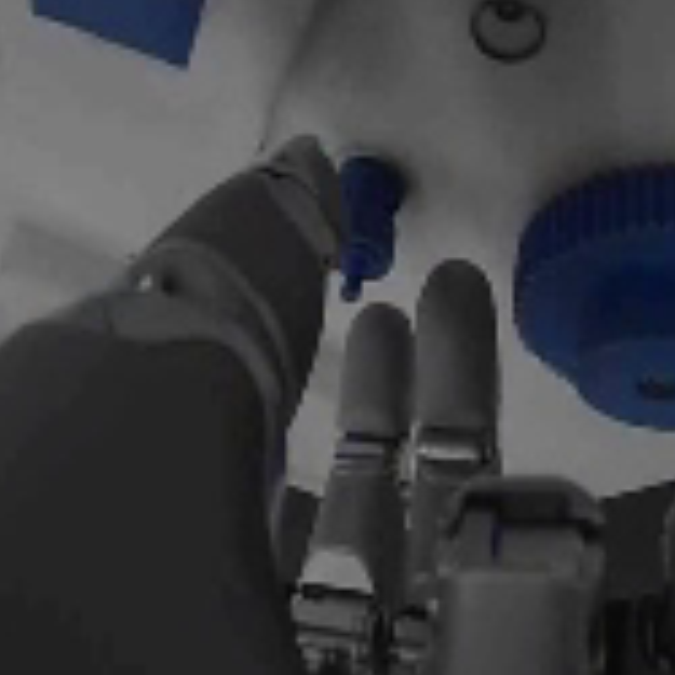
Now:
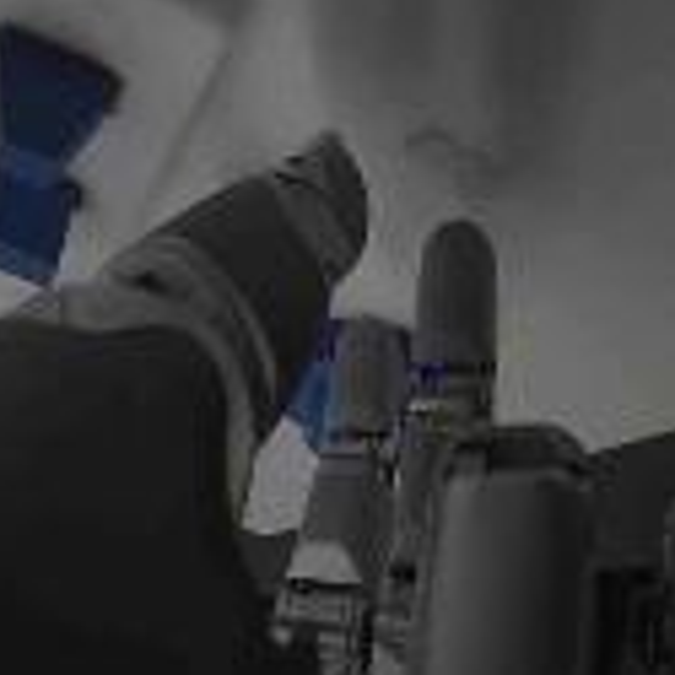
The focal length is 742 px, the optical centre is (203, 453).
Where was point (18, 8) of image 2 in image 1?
out of view
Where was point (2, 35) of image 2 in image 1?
out of view
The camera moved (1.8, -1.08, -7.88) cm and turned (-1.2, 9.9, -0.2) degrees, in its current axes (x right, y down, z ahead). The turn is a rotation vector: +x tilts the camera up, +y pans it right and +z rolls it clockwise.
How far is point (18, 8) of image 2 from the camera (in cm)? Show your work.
Same point in image 1: out of view, so can't triangulate
Estimated depth: about 11.4 cm
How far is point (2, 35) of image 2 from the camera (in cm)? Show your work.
Same point in image 1: out of view, so can't triangulate
Estimated depth: about 11.9 cm
